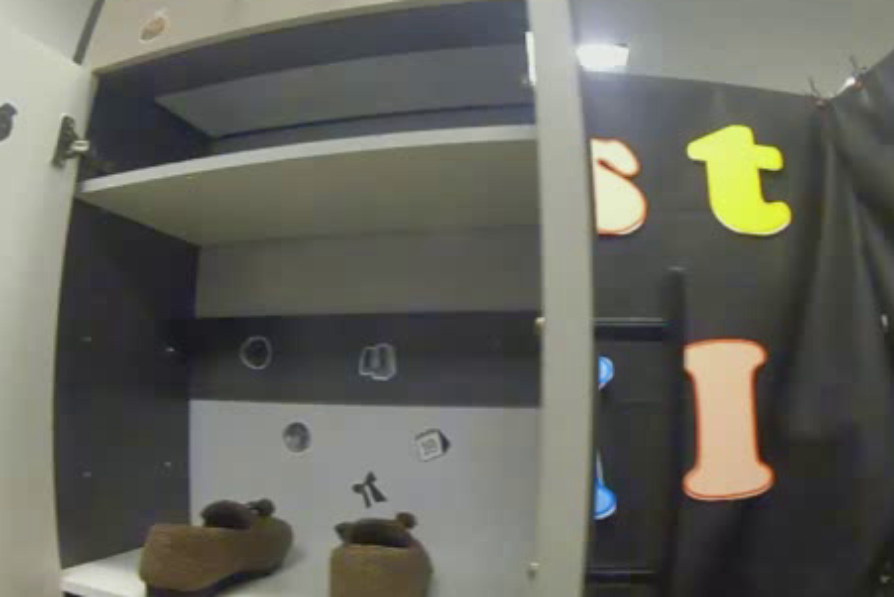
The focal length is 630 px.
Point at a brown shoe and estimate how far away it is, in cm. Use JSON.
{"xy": [377, 562], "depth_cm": 48.4}
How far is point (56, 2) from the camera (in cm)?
177.4
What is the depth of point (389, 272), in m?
0.80
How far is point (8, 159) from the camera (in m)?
0.48
